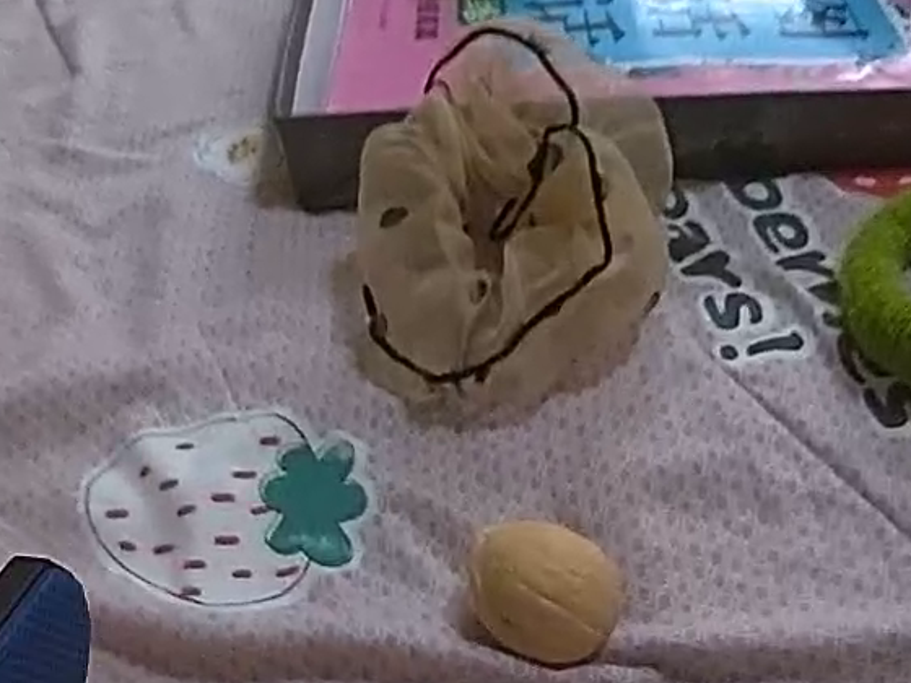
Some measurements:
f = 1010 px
Q: In physical terms, which is narrower: the beige scrunchie near (509, 244) or the smooth walnut near (545, 594)?
A: The smooth walnut
Q: Consider the dark tray near (697, 139). Is the beige scrunchie near (509, 244) to its right or its left in the image?
A: Left
Q: To reach the dark tray near (697, 139), does the smooth walnut near (545, 594) need to go left or right, judging by the image?
A: Right
Q: Up or down: where is the beige scrunchie near (509, 244) in the image relative to the smooth walnut near (545, 594)?
A: Up
